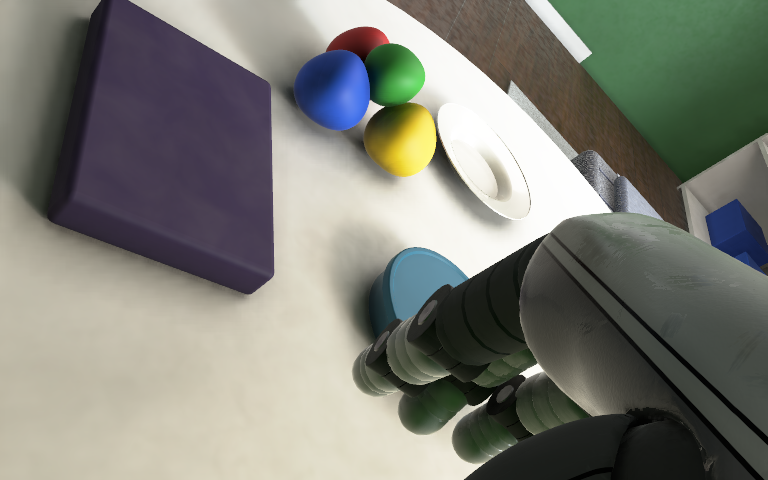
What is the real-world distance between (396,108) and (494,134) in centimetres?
29.3

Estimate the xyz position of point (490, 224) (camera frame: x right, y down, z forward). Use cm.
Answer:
(13.4, -1.9, 92.4)

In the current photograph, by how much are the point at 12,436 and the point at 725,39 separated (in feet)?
15.784

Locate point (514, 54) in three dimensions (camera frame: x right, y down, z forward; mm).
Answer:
(681, -968, 3836)

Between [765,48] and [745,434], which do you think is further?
[765,48]

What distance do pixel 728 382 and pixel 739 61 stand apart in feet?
16.395

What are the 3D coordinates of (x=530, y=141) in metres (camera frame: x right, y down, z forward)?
(0.235, -0.158, 1.181)

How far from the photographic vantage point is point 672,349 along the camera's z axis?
10.7cm

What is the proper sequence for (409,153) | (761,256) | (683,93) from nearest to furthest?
1. (409,153)
2. (761,256)
3. (683,93)

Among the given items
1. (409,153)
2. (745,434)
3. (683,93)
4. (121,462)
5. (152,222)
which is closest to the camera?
(745,434)

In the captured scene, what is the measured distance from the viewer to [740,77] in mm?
4533

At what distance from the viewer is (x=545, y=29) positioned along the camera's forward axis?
4.549 m

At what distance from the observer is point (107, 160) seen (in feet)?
1.604

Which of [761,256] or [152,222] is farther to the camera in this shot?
[761,256]

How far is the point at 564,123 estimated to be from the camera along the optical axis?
12.550 feet

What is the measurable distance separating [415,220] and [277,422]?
335 mm

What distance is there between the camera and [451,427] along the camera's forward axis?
65.7cm

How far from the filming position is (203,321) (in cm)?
52.1

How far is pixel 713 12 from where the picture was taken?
436.5cm

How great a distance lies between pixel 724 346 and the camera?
0.331 ft

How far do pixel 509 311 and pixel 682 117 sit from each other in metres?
5.011

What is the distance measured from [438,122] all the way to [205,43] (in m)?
0.323

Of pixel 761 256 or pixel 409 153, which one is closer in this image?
pixel 409 153
